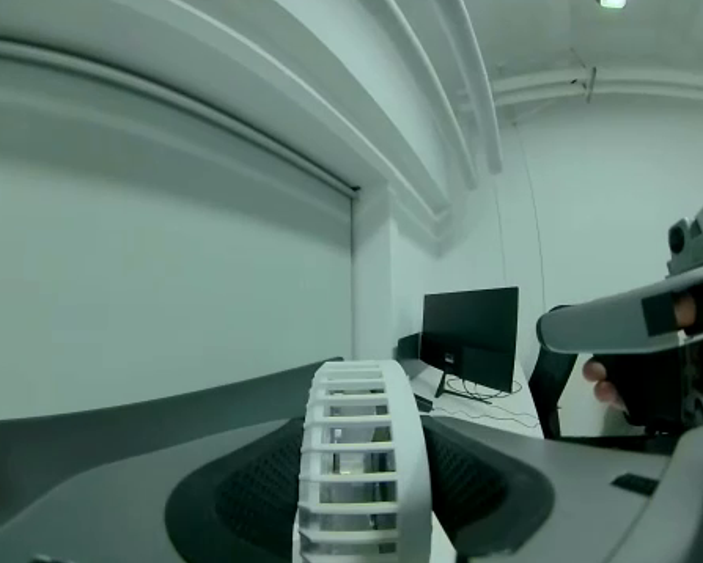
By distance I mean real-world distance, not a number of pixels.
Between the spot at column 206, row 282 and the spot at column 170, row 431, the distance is 42.2 centimeters.
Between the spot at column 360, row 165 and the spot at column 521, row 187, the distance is 155.9 centimeters.
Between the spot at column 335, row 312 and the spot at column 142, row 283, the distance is 75.6 centimeters.
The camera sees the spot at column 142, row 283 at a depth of 46.8 centimeters.
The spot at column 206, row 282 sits 60.9 centimeters from the camera.
